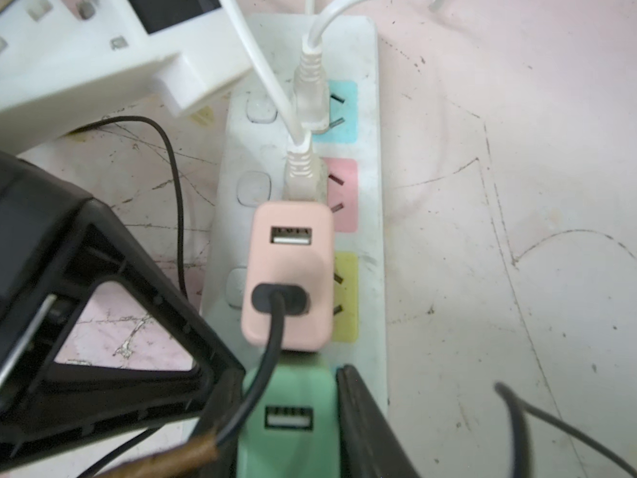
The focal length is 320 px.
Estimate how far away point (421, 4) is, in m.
0.226
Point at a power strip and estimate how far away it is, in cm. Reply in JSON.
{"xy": [346, 146], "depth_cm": 15.8}
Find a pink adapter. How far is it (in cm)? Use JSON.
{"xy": [292, 248], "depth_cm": 9.9}
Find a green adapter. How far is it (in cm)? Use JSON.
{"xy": [288, 439], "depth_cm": 7.9}
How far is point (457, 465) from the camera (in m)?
0.143
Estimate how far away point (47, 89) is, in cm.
7.6
